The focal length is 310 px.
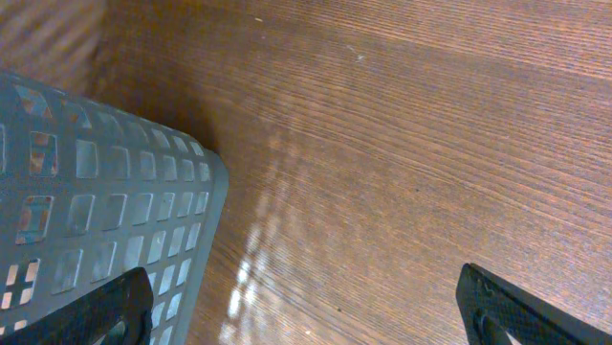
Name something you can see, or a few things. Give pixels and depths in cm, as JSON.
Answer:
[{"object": "grey basket", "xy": [86, 220], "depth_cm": 18.8}]

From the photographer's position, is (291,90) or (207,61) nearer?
(291,90)

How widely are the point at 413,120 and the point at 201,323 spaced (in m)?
0.32

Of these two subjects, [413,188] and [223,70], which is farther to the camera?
[223,70]

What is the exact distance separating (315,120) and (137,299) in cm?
24.5

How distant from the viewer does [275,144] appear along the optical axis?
0.33 metres

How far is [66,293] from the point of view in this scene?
0.611ft

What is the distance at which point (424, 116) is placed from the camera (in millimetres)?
267

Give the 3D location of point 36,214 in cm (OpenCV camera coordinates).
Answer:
(-14.0, 2.1, 15.9)

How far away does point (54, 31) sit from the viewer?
48.5 centimetres

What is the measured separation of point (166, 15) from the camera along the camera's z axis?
402 mm

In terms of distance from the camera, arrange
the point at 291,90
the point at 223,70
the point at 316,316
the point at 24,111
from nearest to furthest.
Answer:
the point at 24,111 → the point at 316,316 → the point at 291,90 → the point at 223,70

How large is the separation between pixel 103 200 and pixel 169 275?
4.70 inches

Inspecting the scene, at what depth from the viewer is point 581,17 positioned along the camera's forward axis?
22.6 centimetres

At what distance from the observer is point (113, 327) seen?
0.255 ft

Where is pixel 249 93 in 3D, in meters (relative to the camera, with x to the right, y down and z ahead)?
(-0.064, -0.088, 0.343)

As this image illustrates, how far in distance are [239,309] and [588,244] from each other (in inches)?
12.21

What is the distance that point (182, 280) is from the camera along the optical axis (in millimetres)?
312
